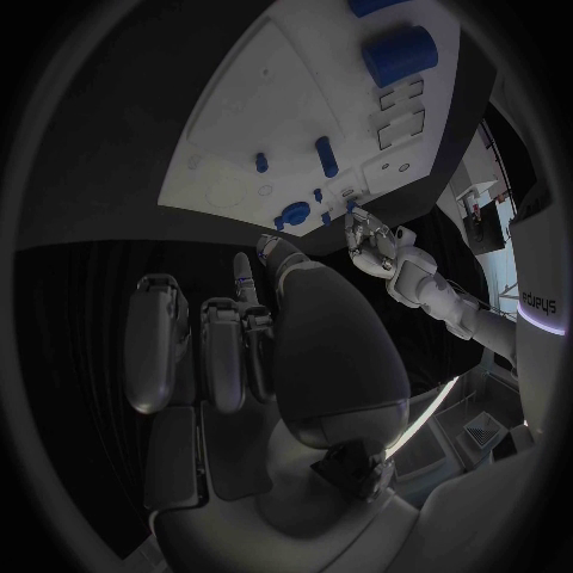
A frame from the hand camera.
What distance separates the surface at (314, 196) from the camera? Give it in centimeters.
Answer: 29.0 centimeters.
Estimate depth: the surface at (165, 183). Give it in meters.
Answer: 0.156 meters.
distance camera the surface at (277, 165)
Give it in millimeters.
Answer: 176 millimeters.
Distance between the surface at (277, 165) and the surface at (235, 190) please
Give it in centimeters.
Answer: 7.6 centimeters.
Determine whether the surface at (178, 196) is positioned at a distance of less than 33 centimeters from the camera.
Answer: Yes.
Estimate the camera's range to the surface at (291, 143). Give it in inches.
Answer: 5.9 inches.
